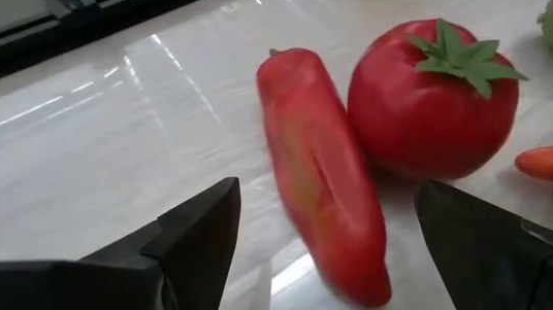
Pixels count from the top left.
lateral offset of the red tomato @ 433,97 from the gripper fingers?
right by 40 mm

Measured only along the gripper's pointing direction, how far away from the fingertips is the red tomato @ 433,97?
23 mm

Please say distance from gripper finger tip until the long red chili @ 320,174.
30 mm

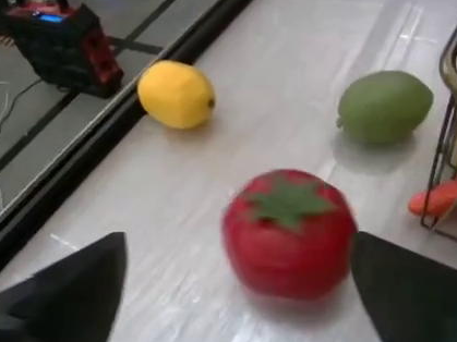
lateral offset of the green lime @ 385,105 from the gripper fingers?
right by 106 mm

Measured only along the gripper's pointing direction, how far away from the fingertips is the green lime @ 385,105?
136 mm

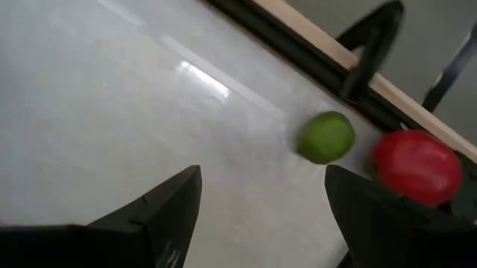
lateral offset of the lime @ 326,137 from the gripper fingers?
right by 64 mm

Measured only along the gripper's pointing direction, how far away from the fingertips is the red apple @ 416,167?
72 mm

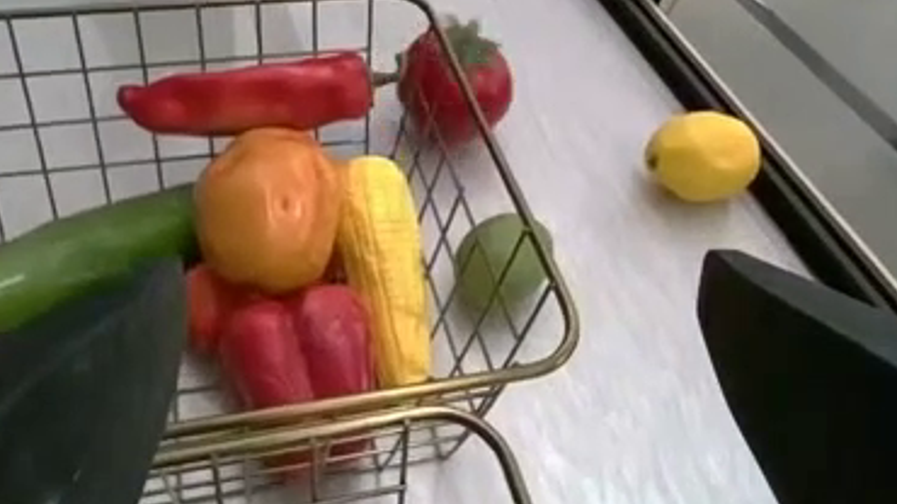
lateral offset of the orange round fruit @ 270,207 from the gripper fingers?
left by 53 mm

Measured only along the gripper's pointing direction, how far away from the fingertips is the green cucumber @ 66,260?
212 mm

